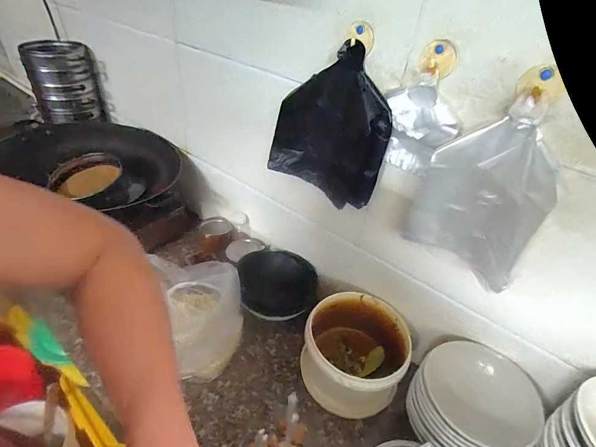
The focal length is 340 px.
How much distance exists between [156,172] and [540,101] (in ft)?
3.31

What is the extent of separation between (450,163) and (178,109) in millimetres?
1050

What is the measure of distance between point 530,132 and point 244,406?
0.68 m

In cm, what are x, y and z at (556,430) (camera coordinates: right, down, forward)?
(38.3, 30.6, 50.5)

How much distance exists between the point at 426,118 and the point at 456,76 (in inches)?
2.60

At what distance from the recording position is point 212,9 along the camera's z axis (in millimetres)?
715

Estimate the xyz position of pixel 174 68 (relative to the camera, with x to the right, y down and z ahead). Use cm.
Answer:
(-36.5, -45.7, 100.8)

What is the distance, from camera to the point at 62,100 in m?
1.12

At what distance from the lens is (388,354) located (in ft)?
2.46

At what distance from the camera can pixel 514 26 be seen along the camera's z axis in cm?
42.5

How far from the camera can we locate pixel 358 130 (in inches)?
24.31

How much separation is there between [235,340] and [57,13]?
1347mm

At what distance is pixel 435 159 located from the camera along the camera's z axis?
1.674 ft

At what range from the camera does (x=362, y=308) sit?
77.7 centimetres

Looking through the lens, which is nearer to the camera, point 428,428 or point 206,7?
point 428,428

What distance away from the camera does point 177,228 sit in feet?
3.28

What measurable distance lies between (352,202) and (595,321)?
42.1cm

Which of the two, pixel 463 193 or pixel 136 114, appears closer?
pixel 463 193

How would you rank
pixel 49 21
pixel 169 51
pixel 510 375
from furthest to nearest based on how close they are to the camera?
pixel 49 21 > pixel 169 51 > pixel 510 375

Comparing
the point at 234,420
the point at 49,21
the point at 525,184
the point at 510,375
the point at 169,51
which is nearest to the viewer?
the point at 525,184

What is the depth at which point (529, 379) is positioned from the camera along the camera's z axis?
0.59m

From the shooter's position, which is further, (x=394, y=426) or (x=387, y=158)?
(x=394, y=426)

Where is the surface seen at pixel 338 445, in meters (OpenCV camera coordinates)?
(0.075, 0.416, 0.639)
